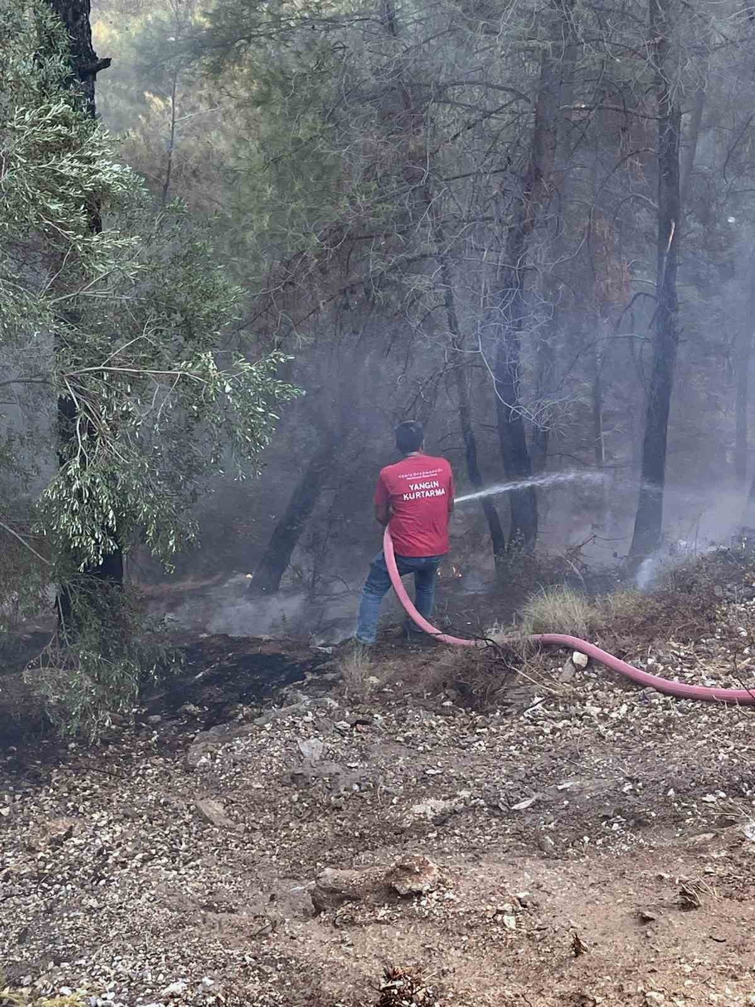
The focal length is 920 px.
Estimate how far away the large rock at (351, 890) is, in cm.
421.5
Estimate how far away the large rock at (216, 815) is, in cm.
531.6
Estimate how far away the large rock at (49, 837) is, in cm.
516.8
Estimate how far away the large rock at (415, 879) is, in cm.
413.3
